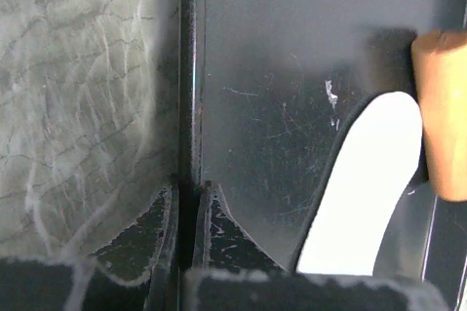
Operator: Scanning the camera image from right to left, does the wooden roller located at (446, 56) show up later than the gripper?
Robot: no
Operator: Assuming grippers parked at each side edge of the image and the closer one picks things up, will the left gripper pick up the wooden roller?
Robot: no
